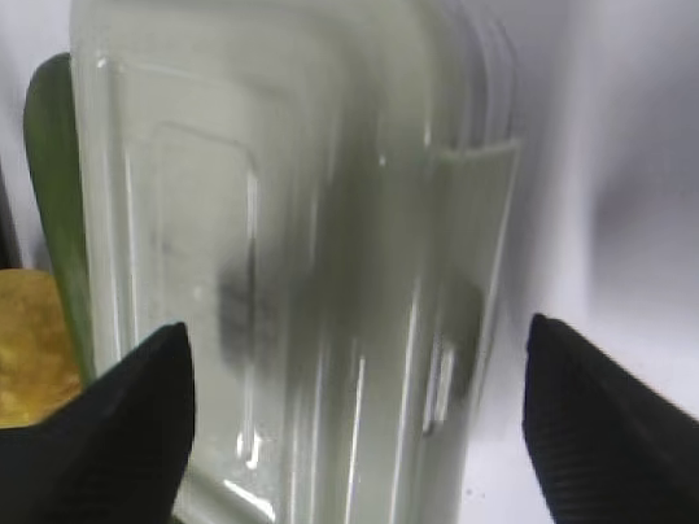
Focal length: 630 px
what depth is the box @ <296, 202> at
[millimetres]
106
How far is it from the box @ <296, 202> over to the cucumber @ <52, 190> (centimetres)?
13.6
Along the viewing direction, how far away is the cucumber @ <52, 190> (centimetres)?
20.9
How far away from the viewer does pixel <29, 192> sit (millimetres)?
311
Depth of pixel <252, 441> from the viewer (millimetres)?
134
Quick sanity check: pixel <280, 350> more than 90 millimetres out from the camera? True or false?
True
